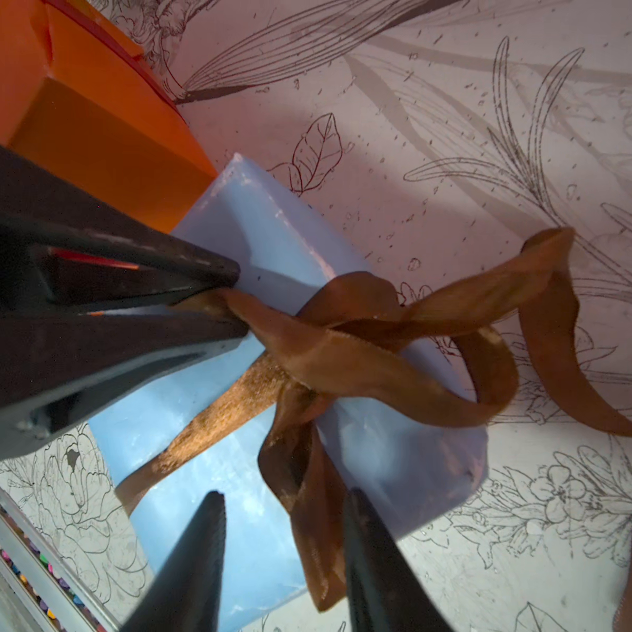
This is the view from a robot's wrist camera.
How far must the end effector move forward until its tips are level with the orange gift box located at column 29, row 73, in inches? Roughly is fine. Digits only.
4
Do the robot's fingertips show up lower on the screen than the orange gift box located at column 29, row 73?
yes
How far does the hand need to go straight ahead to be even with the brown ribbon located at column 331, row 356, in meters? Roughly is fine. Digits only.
0.02
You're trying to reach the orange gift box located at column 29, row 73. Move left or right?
left
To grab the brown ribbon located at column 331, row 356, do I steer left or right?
right
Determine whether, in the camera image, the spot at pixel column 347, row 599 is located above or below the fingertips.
below
